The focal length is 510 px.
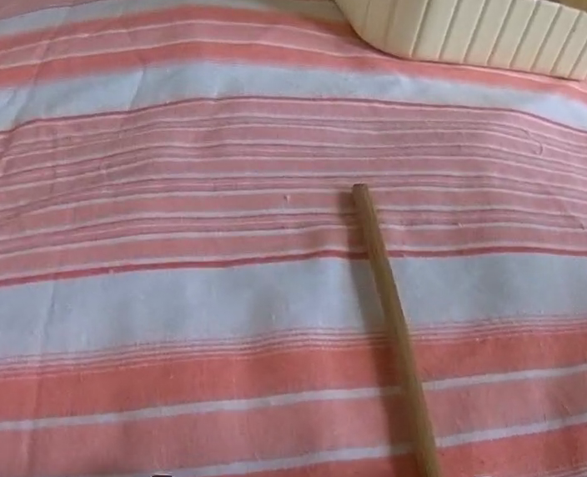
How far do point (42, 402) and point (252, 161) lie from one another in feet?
0.352

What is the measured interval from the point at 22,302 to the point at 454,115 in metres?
0.185

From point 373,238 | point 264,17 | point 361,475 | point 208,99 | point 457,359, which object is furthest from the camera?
point 264,17

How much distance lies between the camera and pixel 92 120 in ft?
0.632

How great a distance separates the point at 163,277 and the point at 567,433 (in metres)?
0.131

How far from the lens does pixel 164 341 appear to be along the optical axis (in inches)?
5.40

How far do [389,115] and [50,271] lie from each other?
5.69 inches

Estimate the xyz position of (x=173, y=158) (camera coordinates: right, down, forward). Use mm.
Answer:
(-43, -30, 181)

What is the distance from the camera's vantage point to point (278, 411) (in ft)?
0.419

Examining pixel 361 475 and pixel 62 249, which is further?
pixel 62 249

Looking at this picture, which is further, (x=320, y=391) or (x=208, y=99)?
(x=208, y=99)

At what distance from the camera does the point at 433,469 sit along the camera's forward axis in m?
0.121

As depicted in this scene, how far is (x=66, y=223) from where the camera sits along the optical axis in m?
0.160

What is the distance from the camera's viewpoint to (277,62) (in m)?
0.227

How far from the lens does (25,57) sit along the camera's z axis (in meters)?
0.221

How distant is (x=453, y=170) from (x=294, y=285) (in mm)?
85

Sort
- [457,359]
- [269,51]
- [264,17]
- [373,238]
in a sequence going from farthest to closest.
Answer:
[264,17] → [269,51] → [373,238] → [457,359]

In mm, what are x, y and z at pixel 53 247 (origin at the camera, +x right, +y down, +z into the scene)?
(-77, 0, 153)

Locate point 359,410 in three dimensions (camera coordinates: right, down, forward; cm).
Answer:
(1.8, 4.5, 13.0)

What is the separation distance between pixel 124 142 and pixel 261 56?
8.1 cm

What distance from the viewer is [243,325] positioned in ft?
0.468

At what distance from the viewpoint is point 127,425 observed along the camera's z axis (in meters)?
0.121

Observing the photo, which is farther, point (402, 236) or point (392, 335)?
point (402, 236)
